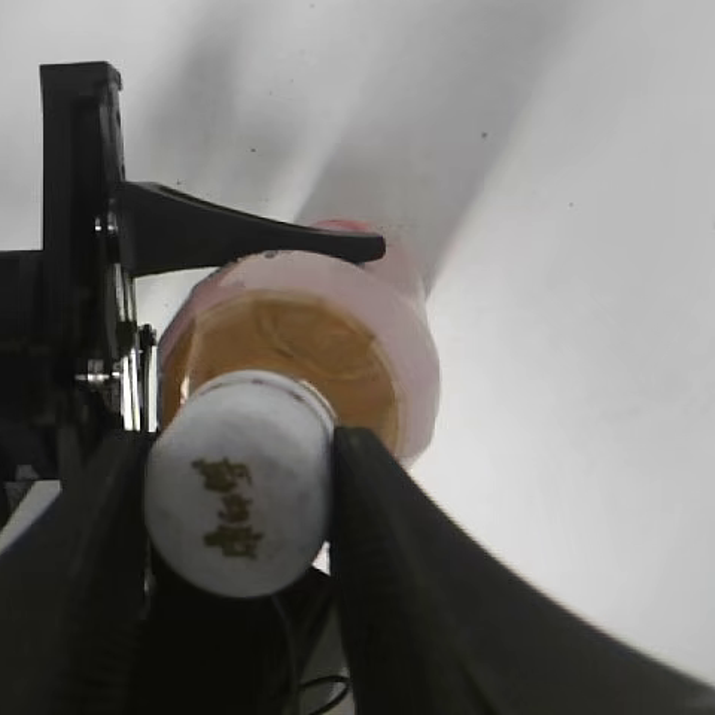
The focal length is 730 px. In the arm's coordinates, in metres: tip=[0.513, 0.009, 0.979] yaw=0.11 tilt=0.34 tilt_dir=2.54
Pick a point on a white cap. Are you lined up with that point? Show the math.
White cap: at (237, 484)
Spot straight below the gripper: (242, 483)
Offset right in the image ≈ 0.003 m
Offset up in the image ≈ 0.008 m
Image right, in the arm's axes = (cos(yaw), sin(yaw)) = (cos(0.11), sin(0.11)) = (0.994, 0.110)
Image up, in the arm's axes = (-sin(yaw), cos(yaw)) = (-0.110, 0.994)
Move = offset right · image right + offset up · image up = 0.003 · (0.994, 0.110) + 0.008 · (-0.110, 0.994) = (0.002, 0.008) m
New position = tip + move = (0.513, 0.009) + (0.002, 0.008) = (0.515, 0.017) m
Distance to move = √(0.002² + 0.008²) = 0.008 m
Lined up (within 0.02 m)? 0.008 < 0.02, so yes
